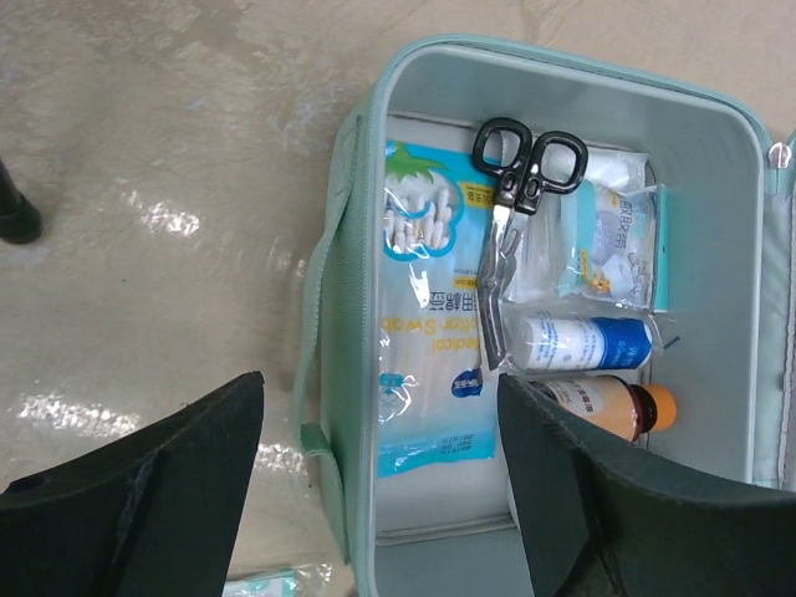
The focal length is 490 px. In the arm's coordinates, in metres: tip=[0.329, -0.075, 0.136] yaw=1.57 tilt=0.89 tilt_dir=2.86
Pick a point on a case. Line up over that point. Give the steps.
Case: pixel (728, 177)
Where the gripper would land: (340, 361)
Gap right in the image: about 0.220 m
Gap up in the image: about 0.096 m
Image right, in the arm's axes = (cos(yaw), sin(yaw)) = (cos(1.57), sin(1.57)) = (0.001, 1.000)
Image up, in the arm's axes = (-sin(yaw), cos(yaw)) = (-1.000, 0.001)
Move = gap right * image right + gap up * image up = 0.220 * (0.001, 1.000) + 0.096 * (-1.000, 0.001) = (-0.096, 0.220) m
New position = tip + move = (0.329, -0.075) + (-0.096, 0.220) = (0.233, 0.145) m
Length of the move = sqrt((-0.096)^2 + 0.220^2) = 0.240 m
Lined up before moving (within 0.02 m)? 0.240 >= 0.02, so no
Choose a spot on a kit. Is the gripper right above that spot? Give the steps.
Kit: pixel (562, 223)
Where the gripper would land: (340, 361)
Gap right in the image: about 0.128 m
Gap up in the image: about 0.069 m
Image right, in the arm's axes = (cos(yaw), sin(yaw)) = (cos(1.57), sin(1.57)) = (0.001, 1.000)
Image up, in the arm's axes = (-sin(yaw), cos(yaw)) = (-1.000, 0.001)
Move = gap right * image right + gap up * image up = 0.128 * (0.001, 1.000) + 0.069 * (-1.000, 0.001) = (-0.069, 0.128) m
New position = tip + move = (0.329, -0.075) + (-0.069, 0.128) = (0.260, 0.053) m
Length of the move = sqrt((-0.069)^2 + 0.128^2) = 0.145 m
Lined up (within 0.02 m)? 0.145 >= 0.02, so no
